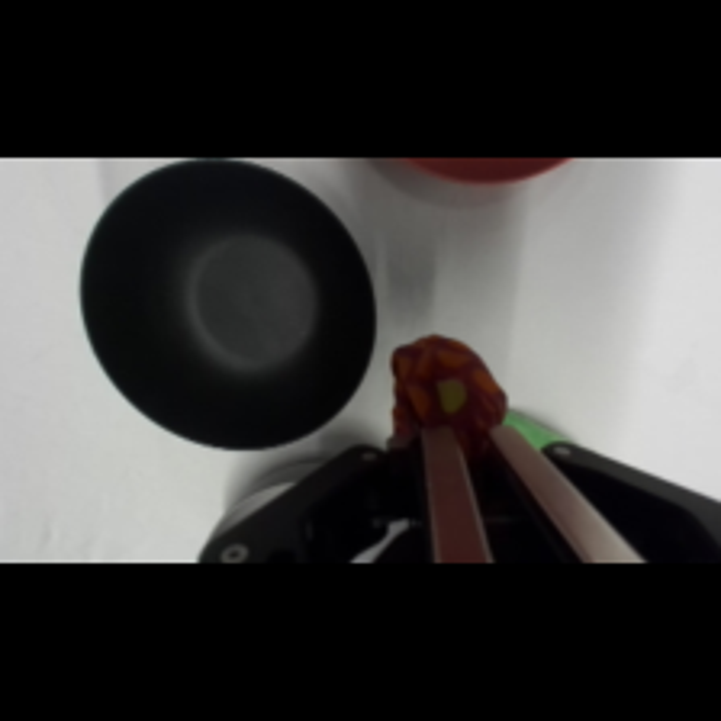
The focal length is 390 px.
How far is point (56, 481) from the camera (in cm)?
33.3
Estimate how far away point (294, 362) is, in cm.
29.6
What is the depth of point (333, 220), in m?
0.217
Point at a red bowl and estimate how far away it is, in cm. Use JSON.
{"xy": [458, 175], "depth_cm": 21.8}
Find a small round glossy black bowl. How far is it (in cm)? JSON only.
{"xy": [220, 297], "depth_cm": 28.6}
